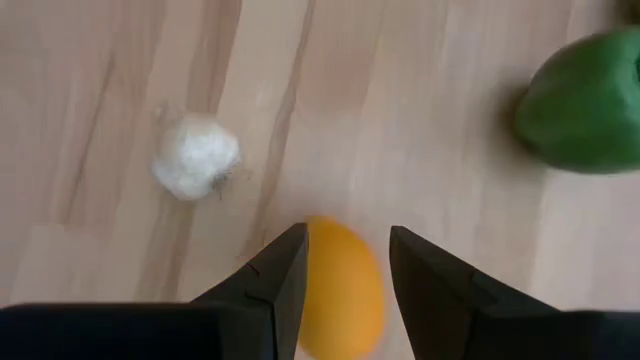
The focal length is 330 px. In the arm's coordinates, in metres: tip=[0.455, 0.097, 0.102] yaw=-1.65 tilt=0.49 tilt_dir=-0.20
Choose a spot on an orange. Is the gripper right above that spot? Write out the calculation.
Orange: pixel (340, 292)
Going straight down, the gripper lands at: (335, 231)
Offset right in the picture ≈ 0.001 m
Offset up in the picture ≈ -0.030 m
Picture right, in the arm's axes = (cos(yaw), sin(yaw)) = (cos(-1.65), sin(-1.65)) = (-0.079, -0.997)
Picture up, in the arm's axes = (-sin(yaw), cos(yaw)) = (0.997, -0.079)
Move = offset right × picture right + offset up × picture up = 0.001 × (-0.079, -0.997) + (-0.030) × (0.997, -0.079) = (-0.030, 0.001) m
Target = tip + move = (0.455, 0.097) + (-0.030, 0.001) = (0.425, 0.098) m
Length of the move = √((-0.030)² + 0.001²) = 0.030 m
Lined up (within 0.02 m)? 0.030 ≥ 0.02, so no
